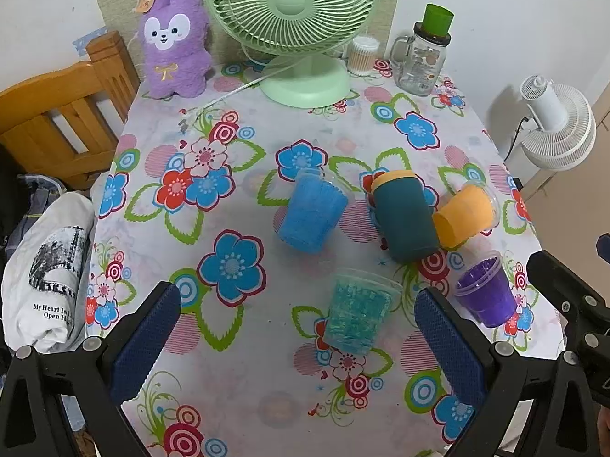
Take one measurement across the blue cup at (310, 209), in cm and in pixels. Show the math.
Actual size ~ 6.1 cm
Opposite edges: (288, 202), (339, 219)
Apparent size = sqrt((339 - 288)**2 + (219 - 202)**2) = 54 px
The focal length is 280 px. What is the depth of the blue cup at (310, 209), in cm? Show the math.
Distance from the camera = focal length * actual size / apparent size = 280 * 6.1 / 54 = 31.6 cm
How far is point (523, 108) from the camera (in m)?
0.731
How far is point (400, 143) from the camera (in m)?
0.438
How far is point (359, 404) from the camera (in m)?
0.253
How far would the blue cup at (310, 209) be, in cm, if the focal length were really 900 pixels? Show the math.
Distance from the camera = focal length * actual size / apparent size = 900 * 6.1 / 54 = 101.7 cm
